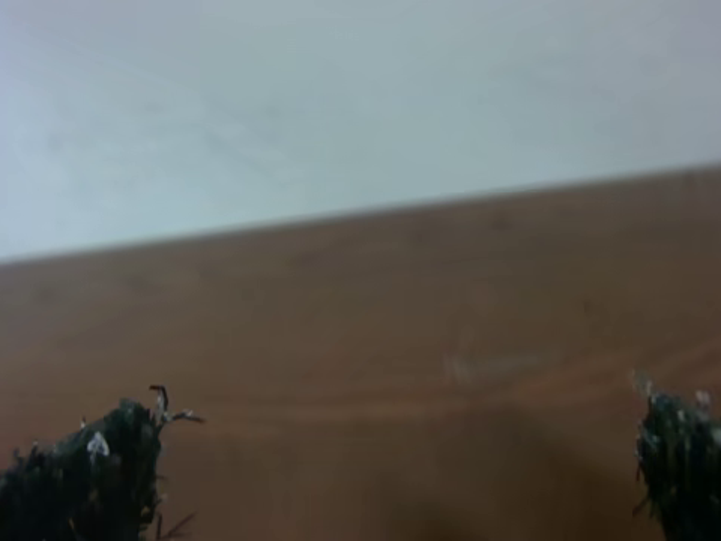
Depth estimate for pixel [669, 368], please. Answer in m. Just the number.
0.312
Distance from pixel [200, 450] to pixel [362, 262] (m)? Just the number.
0.248
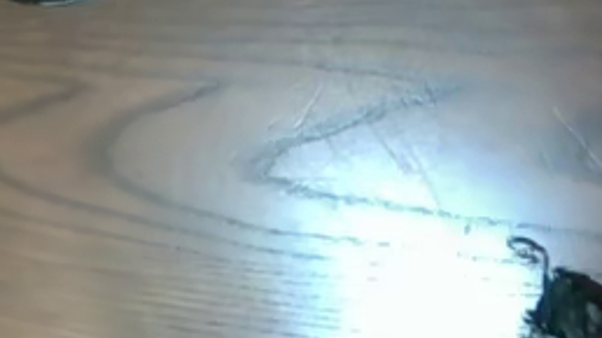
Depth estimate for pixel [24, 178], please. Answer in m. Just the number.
0.441
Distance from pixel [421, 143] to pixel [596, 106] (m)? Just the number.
0.072
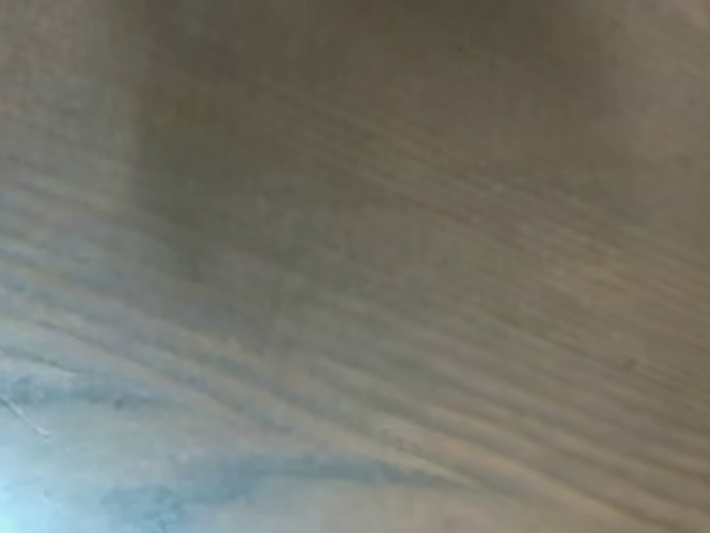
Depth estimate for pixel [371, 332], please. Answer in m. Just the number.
0.292
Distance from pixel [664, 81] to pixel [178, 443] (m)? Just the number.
0.207
